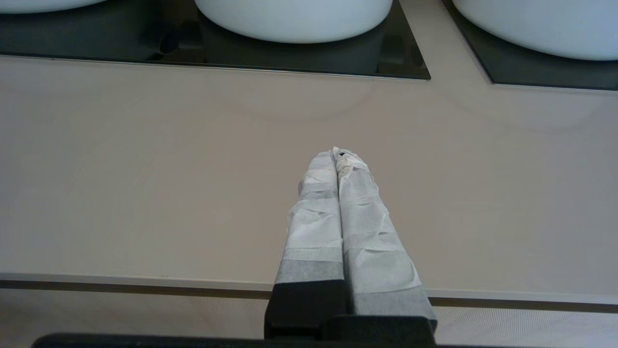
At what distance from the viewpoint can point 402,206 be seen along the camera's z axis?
274 mm

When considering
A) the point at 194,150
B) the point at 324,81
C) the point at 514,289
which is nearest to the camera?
the point at 514,289

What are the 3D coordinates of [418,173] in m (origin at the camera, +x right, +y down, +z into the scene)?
(0.104, -0.003, 0.300)

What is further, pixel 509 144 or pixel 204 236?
pixel 509 144

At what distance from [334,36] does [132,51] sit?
26.9 cm

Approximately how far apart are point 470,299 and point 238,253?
0.580 feet

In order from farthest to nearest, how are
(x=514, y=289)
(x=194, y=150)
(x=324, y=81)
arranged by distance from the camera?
(x=324, y=81) > (x=194, y=150) > (x=514, y=289)

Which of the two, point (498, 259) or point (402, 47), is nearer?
point (498, 259)

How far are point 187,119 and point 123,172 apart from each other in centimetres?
8.4

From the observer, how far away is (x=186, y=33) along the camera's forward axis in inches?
17.07

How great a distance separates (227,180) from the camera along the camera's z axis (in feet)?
0.932

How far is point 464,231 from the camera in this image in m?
0.261

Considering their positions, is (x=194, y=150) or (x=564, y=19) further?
(x=564, y=19)

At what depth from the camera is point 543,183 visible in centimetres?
29.9

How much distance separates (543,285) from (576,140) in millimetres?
199

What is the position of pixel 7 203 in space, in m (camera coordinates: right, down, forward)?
(-0.254, 0.023, 0.258)

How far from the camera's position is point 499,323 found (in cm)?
23.1

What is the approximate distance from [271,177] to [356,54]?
0.773ft

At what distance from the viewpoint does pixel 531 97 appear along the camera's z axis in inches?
15.14

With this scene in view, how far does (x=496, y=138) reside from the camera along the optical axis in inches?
13.22

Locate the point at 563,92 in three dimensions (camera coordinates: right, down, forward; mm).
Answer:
(325, -107, 395)

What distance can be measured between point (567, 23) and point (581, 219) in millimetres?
292

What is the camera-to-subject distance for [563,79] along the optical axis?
410mm
